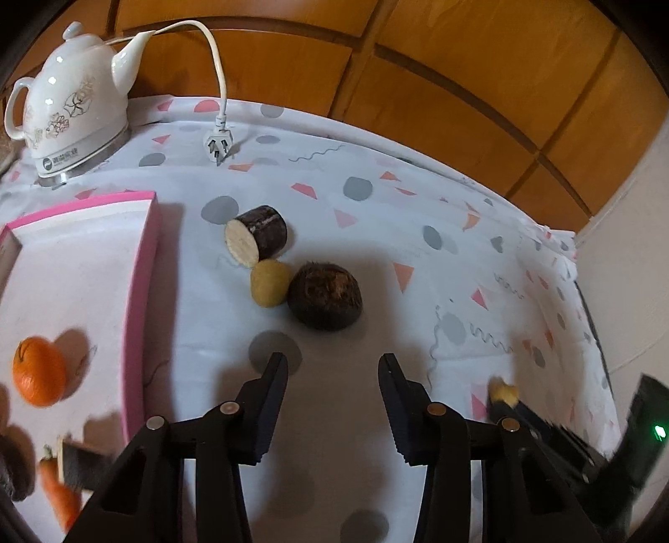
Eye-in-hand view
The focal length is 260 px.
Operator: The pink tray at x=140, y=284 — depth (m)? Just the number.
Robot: 0.114
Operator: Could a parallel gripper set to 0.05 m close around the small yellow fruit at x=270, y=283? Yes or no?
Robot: yes
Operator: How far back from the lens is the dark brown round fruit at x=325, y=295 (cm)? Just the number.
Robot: 15.0
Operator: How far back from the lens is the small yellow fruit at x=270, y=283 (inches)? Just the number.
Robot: 5.7
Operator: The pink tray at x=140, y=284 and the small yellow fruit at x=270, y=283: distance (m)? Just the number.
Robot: 0.077
